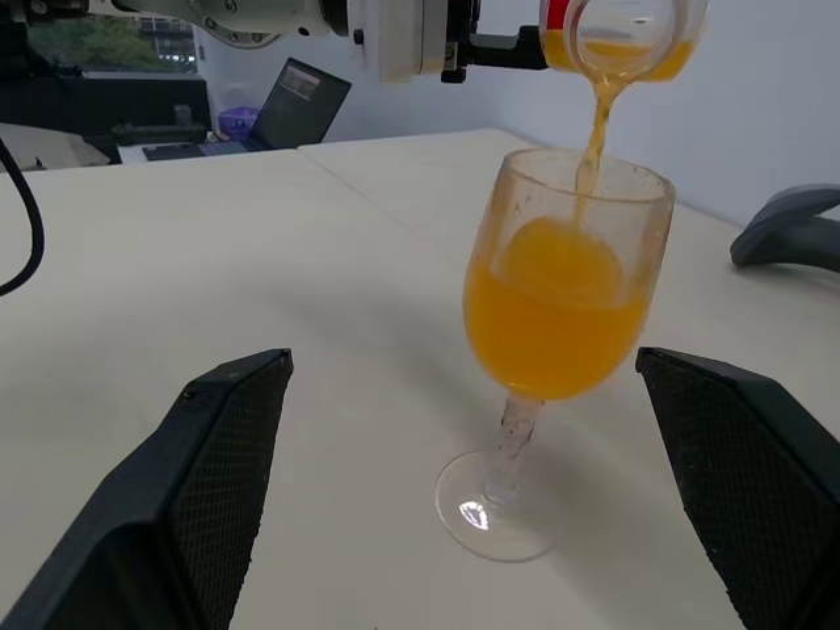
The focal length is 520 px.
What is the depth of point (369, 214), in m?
0.548
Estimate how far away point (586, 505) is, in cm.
26.3
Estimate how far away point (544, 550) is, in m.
0.242
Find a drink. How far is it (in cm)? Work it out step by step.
Position in the image: (553, 318)
Opposite edges: (480, 361), (615, 254)
Span in pixels = √((615 - 480)² + (361 - 254)²) = 172 px
Actual span ≈ 6.2 cm
Depth = focal length × actual span / span in pixels = 520 × 6.2 / 172 = 18.7 cm
